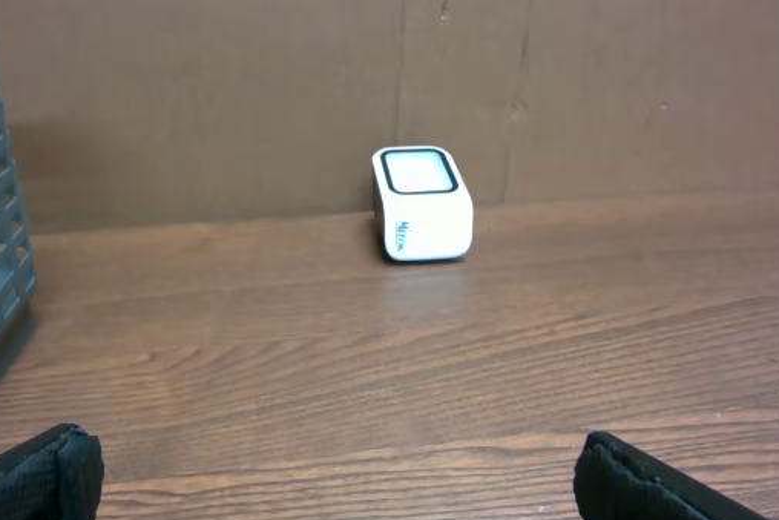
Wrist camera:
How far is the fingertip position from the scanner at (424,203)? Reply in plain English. The gap between the jaw tips and the scanner at (424,203) is about 41.7 centimetres.
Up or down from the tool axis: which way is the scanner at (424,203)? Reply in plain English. In the gripper's frame, the vertical direction toward the scanner at (424,203) is down.
